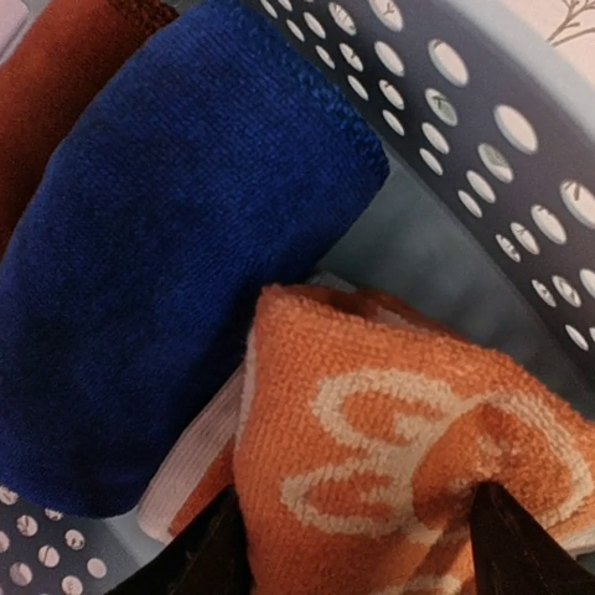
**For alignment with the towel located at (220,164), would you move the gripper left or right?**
I'm going with left.

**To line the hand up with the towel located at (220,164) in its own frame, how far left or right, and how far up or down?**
Go 2.8 cm left and 7.7 cm up.

